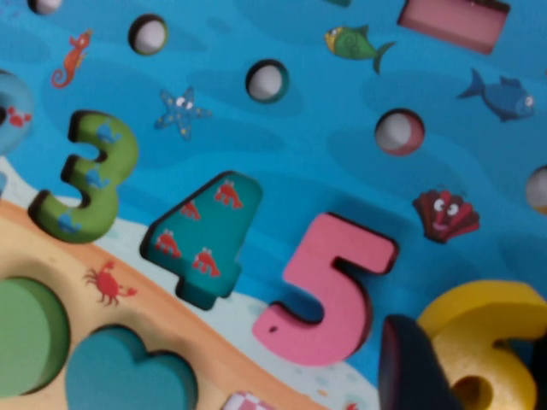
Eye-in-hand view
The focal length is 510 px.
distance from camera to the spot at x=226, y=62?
Somewhere near 15.0 centimetres.
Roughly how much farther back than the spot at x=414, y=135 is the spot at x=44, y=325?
Roughly 2.1 centimetres.
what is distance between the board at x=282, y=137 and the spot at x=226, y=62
I'd say 2.8 centimetres.
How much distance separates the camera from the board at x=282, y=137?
I'd estimate 14.5 centimetres.
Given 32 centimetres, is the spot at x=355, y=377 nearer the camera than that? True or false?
true
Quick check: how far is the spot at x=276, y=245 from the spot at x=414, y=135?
Just about 4.8 centimetres.
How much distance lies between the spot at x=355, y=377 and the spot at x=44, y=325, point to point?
approx 9.4 centimetres
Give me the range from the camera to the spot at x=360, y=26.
Depth: 14.1 centimetres.
